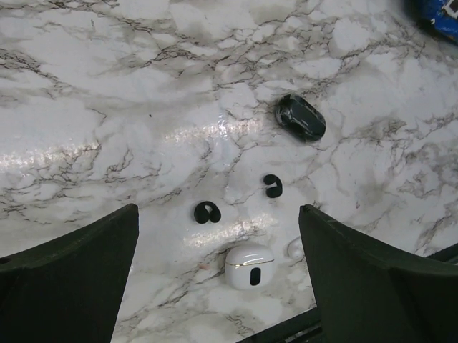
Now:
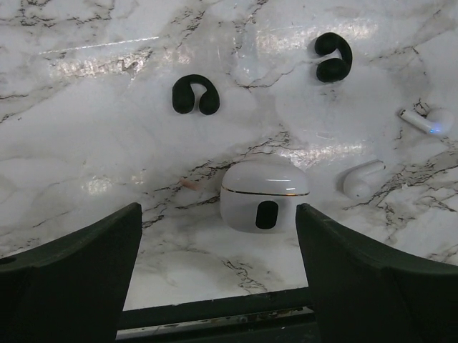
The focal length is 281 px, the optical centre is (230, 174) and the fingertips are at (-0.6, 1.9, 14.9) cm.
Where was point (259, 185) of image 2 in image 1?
[249, 258]
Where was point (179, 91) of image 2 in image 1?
[199, 212]
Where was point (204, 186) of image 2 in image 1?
[212, 266]
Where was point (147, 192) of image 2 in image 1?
[177, 276]
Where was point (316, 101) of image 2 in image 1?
[267, 207]
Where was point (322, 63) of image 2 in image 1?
[268, 188]
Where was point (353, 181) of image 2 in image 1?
[292, 249]
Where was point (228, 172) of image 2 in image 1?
[229, 254]
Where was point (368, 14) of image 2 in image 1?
[284, 163]
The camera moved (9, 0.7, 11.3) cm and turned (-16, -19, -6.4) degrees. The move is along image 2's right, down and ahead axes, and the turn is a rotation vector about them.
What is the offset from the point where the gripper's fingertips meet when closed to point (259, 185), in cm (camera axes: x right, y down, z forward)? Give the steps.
Same point in image 1: (249, 258)
Lens distortion: small
Without the rotation = (249, 258) rotated by (16, 19, 6.4) degrees = (340, 187)
Shift in x = 340 − 259 = 81 px
Pixels from centre = 340 − 230 = 110 px
Depth = (focal length × move right − pixels from centre × move ahead) / shift = (281 × 9 − 110 × 11.3) / 81 = (2529 − 1243) / 81 = 1286 / 81 = 15.9 cm
Right of the camera = (x − centre x) × depth / focal length = (259 − 230) × 15.9 / 281 = 1.6 cm
Down from the camera = (y − centre y) × depth / focal length = (185 − 174) × 15.9 / 281 = 0.6 cm
From the fingertips = (right, down, depth) − fingertips = (1.6, 0.6, 15.9) − (-0.6, 1.9, 14.9) = (2.2, -1.3, 1.0) cm
Between the fingers? no
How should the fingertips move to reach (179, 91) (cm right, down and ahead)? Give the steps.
Same point in image 1: (199, 212)
Lens distortion: small
Without the rotation = (199, 212) rotated by (16, 19, 6.4) degrees = (294, 134)
Shift in x = 294 − 179 = 115 px
Pixels from centre = 294 − 230 = 64 px
Depth = (focal length × move right − pixels from centre × move ahead) / shift = (281 × 9 − 64 × 11.3) / 115 = (2529 − 723.2) / 115 = 1805.8 / 115 = 15.7 cm
Right of the camera = (x − centre x) × depth / focal length = (179 − 230) × 15.7 / 281 = -2.8 cm
Down from the camera = (y − centre y) × depth / focal length = (91 − 174) × 15.7 / 281 = -4.6 cm
From the fingertips = (right, down, depth) − fingertips = (-2.8, -4.6, 15.7) − (-0.6, 1.9, 14.9) = (-2.2, -6.5, 0.8) cm
Between the fingers? no
